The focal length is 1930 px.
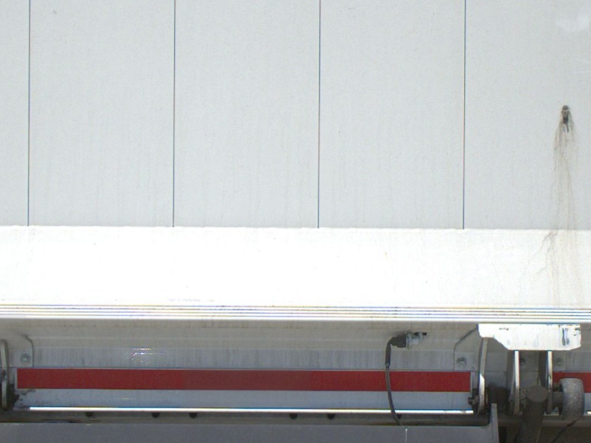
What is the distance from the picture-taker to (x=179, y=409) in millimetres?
4666

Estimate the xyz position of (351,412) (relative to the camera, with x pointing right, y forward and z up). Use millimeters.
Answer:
(134, 4626, -453)

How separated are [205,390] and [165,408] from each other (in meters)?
0.11

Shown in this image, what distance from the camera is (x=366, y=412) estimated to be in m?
4.63

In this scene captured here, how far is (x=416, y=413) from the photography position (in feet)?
15.4

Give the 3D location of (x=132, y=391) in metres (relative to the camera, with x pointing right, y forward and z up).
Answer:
(-0.39, 4.63, -0.41)

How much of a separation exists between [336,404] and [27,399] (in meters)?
0.74

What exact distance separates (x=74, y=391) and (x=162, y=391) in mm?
211

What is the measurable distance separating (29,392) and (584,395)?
1.34 metres

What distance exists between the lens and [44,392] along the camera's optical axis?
15.1 ft

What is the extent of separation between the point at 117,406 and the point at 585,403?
113 cm

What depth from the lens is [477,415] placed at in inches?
186

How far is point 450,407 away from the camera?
15.3 feet

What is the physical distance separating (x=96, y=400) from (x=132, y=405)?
10 cm

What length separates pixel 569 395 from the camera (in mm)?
4697

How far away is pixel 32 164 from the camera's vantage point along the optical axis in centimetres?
486

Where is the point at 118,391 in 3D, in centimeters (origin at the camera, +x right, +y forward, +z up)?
(-43, 462, -41)

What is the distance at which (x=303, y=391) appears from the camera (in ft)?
16.0
